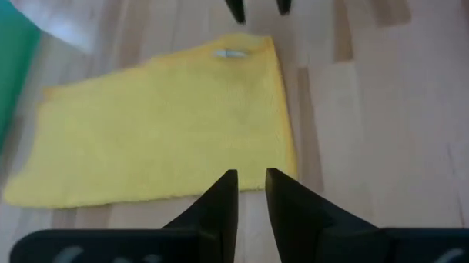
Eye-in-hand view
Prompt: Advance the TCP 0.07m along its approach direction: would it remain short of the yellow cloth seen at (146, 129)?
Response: Yes.

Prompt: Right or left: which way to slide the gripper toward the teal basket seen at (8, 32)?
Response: Left.

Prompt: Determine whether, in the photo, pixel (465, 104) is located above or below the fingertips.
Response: Above.

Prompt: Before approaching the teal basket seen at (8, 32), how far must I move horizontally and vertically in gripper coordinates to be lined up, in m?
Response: Left 0.31m, then up 0.07m.

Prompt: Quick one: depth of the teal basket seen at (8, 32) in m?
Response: Roughly 0.34m.

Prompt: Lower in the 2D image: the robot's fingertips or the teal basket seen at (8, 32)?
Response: The robot's fingertips.

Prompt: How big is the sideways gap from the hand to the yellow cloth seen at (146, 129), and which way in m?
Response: Left 0.09m.

